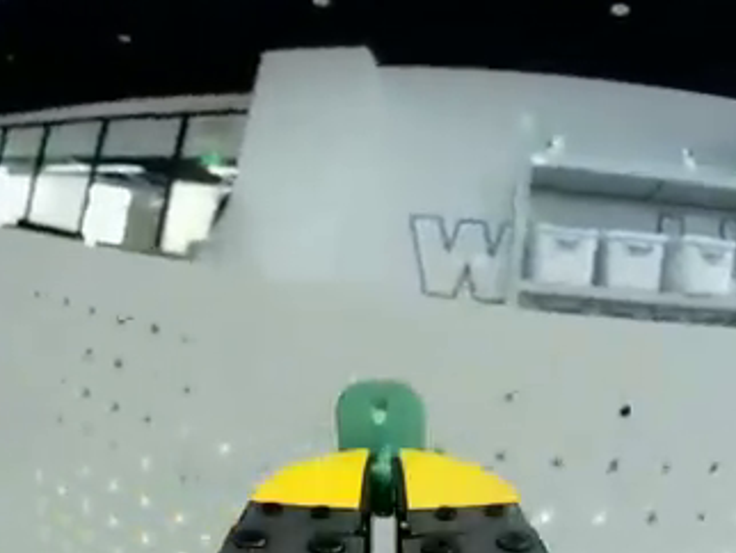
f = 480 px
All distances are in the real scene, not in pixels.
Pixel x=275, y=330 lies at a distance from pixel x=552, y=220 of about 237.0 centimeters.
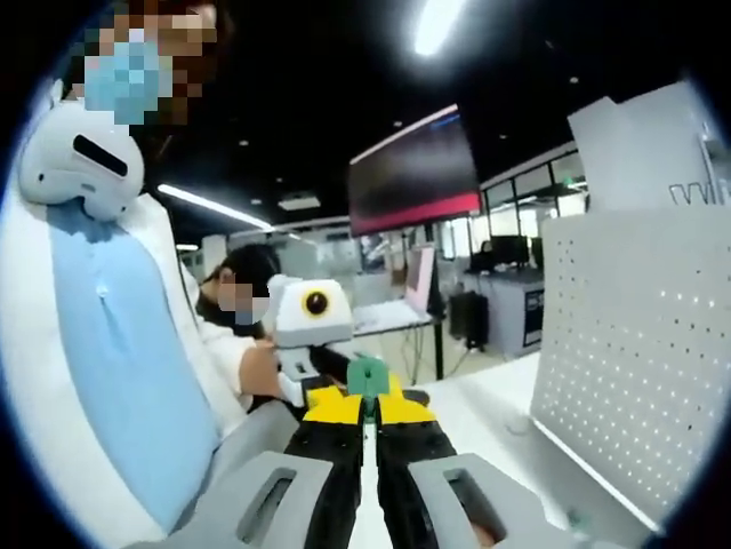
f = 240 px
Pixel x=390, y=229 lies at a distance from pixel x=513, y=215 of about 414.9 centimeters.
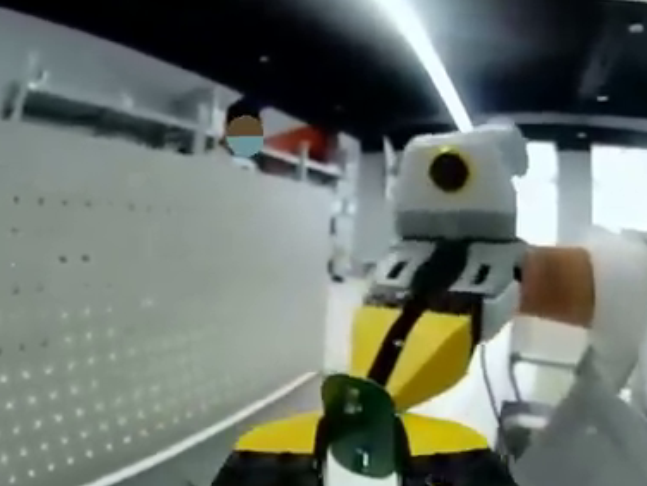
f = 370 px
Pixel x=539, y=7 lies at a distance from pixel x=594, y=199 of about 335.0 centimeters.
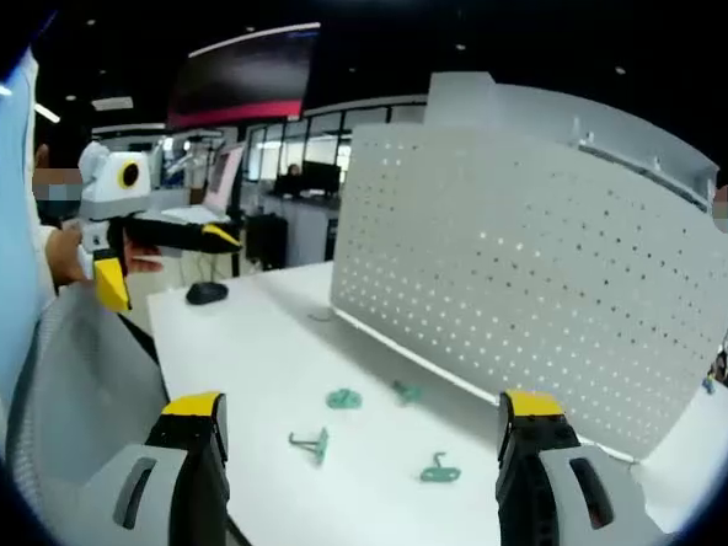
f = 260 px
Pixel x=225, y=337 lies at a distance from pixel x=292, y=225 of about 233.0 centimeters.
